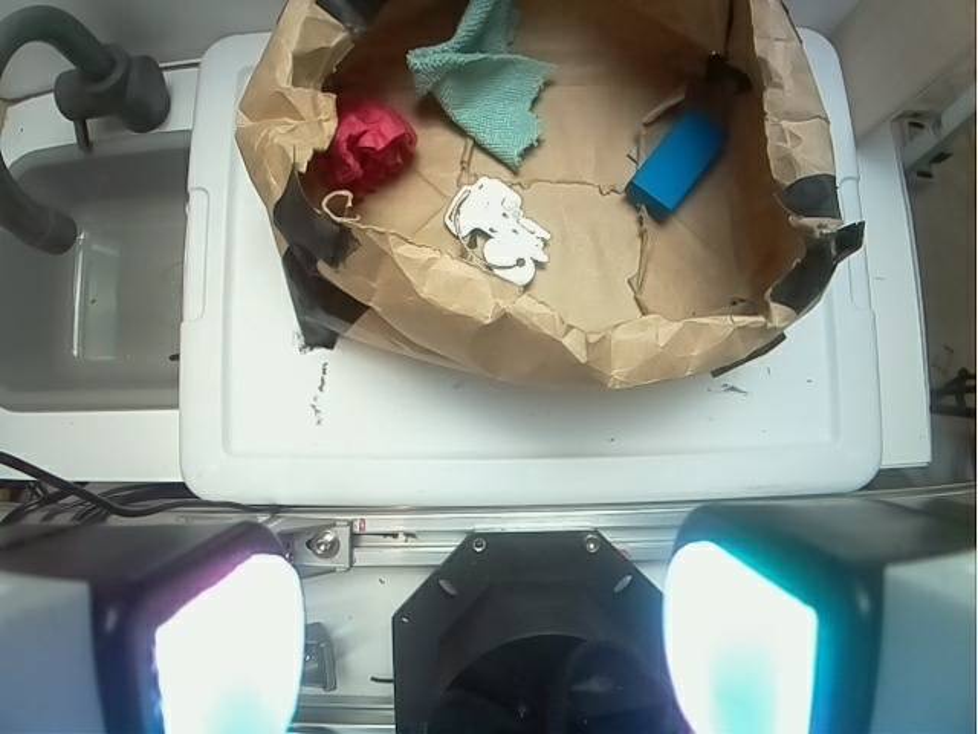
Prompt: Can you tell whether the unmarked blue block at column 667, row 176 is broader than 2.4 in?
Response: no

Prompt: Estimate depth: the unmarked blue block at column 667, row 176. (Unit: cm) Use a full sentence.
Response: Measured from the camera, the unmarked blue block at column 667, row 176 is 27.9 cm away.

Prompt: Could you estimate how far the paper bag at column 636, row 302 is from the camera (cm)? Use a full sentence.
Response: Seen from the camera, the paper bag at column 636, row 302 lies at a depth of 29.2 cm.

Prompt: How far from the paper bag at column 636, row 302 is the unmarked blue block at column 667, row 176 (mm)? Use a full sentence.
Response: The 3D distance between the unmarked blue block at column 667, row 176 and the paper bag at column 636, row 302 comes to 72 mm.

